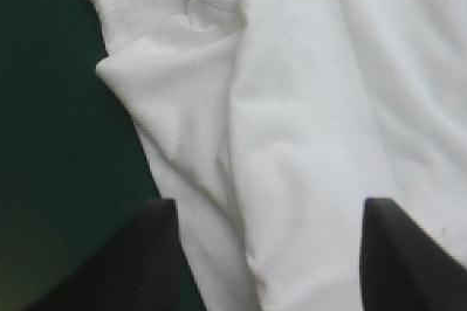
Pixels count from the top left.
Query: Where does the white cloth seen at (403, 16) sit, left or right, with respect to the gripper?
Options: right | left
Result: right
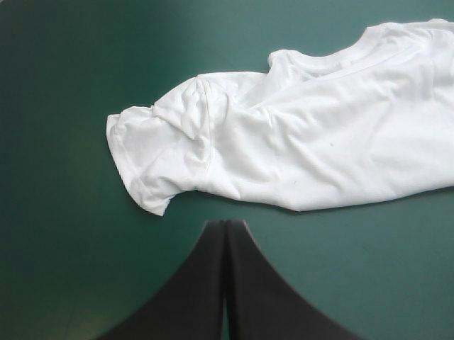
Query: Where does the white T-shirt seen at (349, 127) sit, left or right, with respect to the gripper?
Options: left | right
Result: right
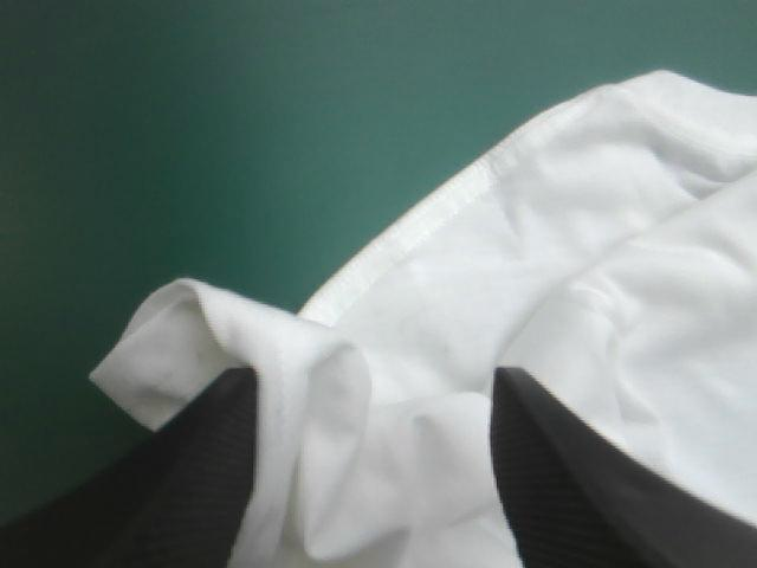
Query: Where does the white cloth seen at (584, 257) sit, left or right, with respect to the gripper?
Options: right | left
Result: right
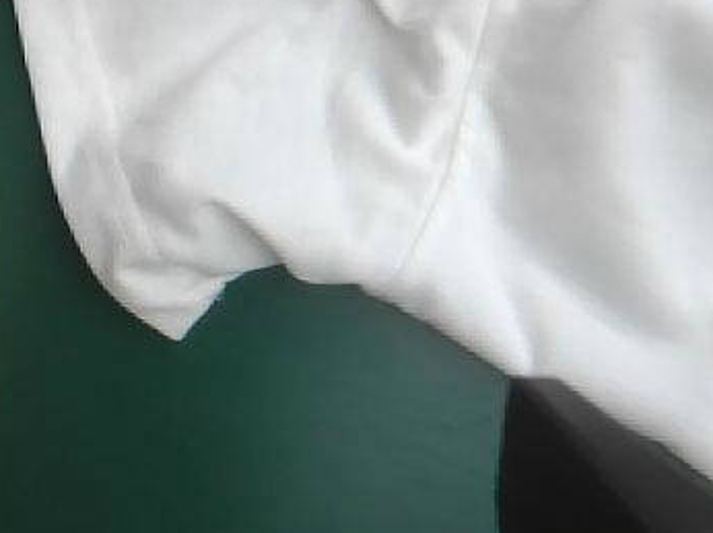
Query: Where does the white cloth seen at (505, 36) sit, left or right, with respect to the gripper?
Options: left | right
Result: right
